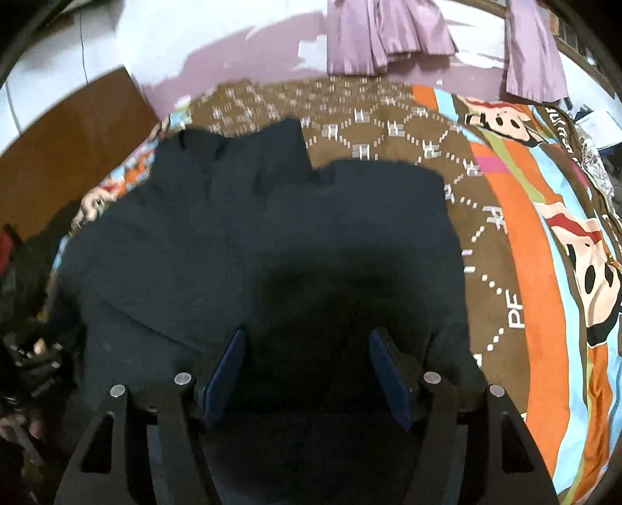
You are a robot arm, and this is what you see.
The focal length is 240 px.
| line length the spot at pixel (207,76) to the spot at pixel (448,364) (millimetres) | 1284 |
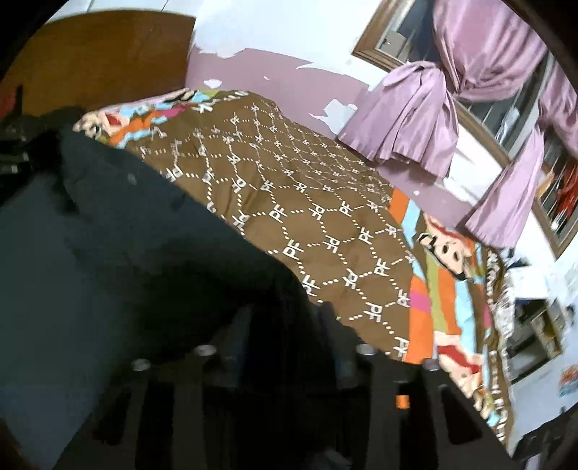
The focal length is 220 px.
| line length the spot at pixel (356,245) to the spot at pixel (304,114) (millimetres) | 815 |
